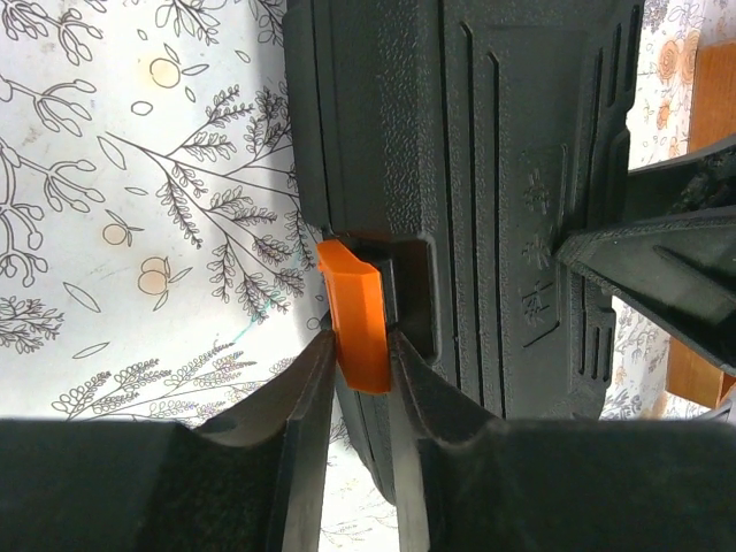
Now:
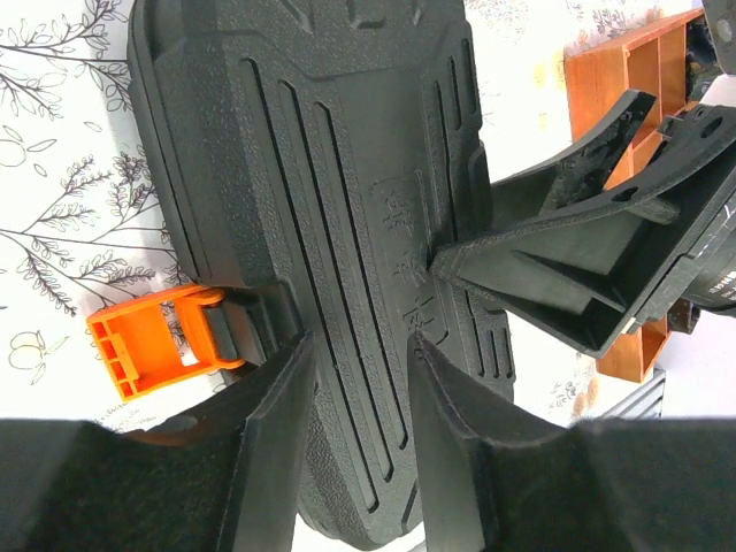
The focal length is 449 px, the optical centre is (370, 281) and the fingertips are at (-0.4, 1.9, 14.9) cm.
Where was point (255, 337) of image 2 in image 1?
[382, 295]
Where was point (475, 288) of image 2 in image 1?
[603, 280]
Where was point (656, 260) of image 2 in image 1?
out of view
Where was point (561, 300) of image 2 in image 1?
[698, 307]
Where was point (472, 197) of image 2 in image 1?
[607, 183]
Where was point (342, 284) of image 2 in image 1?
[476, 254]
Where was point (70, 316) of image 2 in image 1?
[196, 248]
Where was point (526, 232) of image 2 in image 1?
[677, 228]
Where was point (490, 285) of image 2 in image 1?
[619, 280]
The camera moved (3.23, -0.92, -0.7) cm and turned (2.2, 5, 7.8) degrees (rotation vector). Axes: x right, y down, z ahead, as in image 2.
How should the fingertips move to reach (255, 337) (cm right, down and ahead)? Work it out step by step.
In image 1: (382, 295)
Lens distortion: small
With the camera's turn undone = (382, 295) rotated by (-2.2, -5, -7.8) degrees = (346, 313)
Parallax in x = 346 - 255 = 91 px
Pixels from centre = 346 - 370 = -24 px
Depth = (focal length × move right - pixels from centre × move ahead) / parallax = (449 × 3.23 - (-24) × (-0.7)) / 91 = (1450.27 - 16.8) / 91 = 1433.47 / 91 = 15.8 cm
Right of the camera = (x - centre x) × depth / focal length = (255 - 370) × 15.8 / 449 = -4.0 cm
Down from the camera = (y - centre y) × depth / focal length = (337 - 281) × 15.8 / 449 = 2.0 cm
Offset = (right, down, depth) - fingertips = (-4.0, 2.0, 15.8) - (-0.4, 1.9, 14.9) = (-3.6, 0.1, 0.9) cm
Would closing now pinch that exact spot? maybe
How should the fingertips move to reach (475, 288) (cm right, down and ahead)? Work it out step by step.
In image 1: (603, 280)
Lens distortion: small
With the camera's turn undone = (603, 280) rotated by (-2.2, -5, -7.8) degrees = (554, 269)
Parallax in x = 554 - 475 = 79 px
Pixels from centre = 554 - 370 = 184 px
Depth = (focal length × move right - pixels from centre × move ahead) / parallax = (449 × 3.23 - 184 × (-0.7)) / 79 = (1450.27 - (-128.8)) / 79 = 1579.07 / 79 = 20.0 cm
Right of the camera = (x - centre x) × depth / focal length = (475 - 370) × 20.0 / 449 = 4.7 cm
Down from the camera = (y - centre y) × depth / focal length = (288 - 281) × 20.0 / 449 = 0.3 cm
Offset = (right, down, depth) - fingertips = (4.7, 0.3, 20.0) - (-0.4, 1.9, 14.9) = (5.1, -1.6, 5.1) cm
Would closing now pinch that exact spot? no
